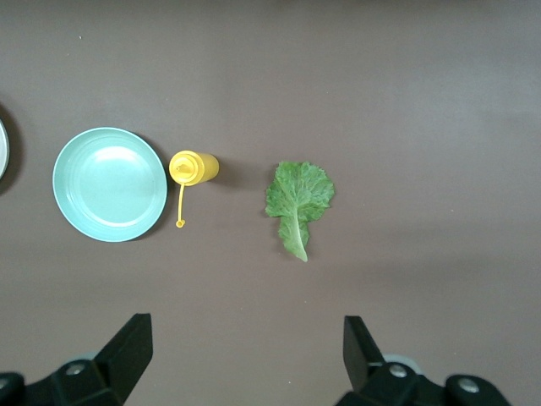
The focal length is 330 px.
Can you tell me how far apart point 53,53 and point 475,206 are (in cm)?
78.7

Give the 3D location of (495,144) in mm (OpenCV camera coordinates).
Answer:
(393, -106, 570)

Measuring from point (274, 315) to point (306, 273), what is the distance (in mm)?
101

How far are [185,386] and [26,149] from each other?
0.53 meters

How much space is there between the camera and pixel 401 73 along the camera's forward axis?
0.56 metres

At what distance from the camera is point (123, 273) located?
23.95 inches

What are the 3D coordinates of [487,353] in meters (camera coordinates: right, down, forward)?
(0.415, 0.289, 0.626)

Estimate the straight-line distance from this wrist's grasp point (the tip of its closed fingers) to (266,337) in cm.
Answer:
50.0

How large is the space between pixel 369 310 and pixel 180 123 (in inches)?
19.17

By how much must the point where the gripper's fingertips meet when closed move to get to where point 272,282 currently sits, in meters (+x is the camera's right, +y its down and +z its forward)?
(0.011, 0.086, 0.445)

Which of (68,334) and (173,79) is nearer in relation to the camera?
(173,79)

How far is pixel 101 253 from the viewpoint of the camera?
60.3 centimetres

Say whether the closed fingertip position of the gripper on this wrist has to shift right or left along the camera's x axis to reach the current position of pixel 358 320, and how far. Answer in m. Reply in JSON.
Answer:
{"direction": "right", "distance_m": 0.047}

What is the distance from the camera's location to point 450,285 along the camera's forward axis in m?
0.61

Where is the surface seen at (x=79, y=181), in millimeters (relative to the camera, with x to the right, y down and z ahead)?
(-342, -41, 576)

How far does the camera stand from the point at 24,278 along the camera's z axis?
611 millimetres

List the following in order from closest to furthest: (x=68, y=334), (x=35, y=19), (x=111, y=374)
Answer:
(x=111, y=374), (x=35, y=19), (x=68, y=334)

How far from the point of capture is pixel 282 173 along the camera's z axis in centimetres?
56.0

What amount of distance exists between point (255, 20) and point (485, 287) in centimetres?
63.3

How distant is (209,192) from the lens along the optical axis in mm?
586

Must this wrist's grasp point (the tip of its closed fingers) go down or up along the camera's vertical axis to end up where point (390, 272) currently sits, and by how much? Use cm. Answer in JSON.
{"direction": "down", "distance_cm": 6.7}

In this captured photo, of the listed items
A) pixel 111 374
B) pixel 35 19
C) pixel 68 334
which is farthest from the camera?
pixel 68 334

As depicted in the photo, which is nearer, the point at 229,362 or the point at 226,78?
the point at 226,78

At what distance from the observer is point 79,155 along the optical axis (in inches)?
22.29

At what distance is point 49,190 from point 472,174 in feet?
2.49

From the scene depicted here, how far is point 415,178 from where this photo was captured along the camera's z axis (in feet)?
1.90
